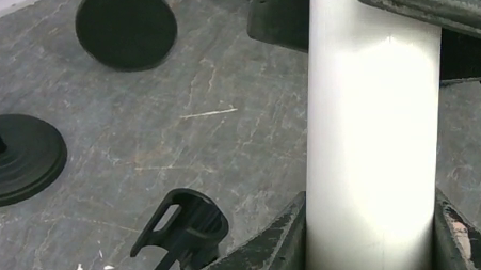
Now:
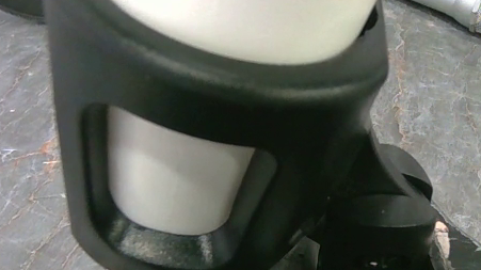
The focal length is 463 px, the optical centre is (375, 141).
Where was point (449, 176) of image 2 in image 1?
hidden
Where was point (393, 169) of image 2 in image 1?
moved
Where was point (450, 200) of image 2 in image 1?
hidden
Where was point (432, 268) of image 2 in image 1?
on the gripper
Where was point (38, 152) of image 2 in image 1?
[132, 161]
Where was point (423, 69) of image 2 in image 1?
hidden
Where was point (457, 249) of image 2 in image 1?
on the gripper
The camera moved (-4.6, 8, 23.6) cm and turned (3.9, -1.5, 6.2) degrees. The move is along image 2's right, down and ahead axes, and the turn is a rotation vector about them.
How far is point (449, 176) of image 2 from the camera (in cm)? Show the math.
In image 1: hidden, so can't triangulate
Estimated depth ≈ 31.6 cm
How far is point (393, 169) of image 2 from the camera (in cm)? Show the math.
In image 1: it moved, so can't triangulate
Estimated depth ≈ 9.7 cm
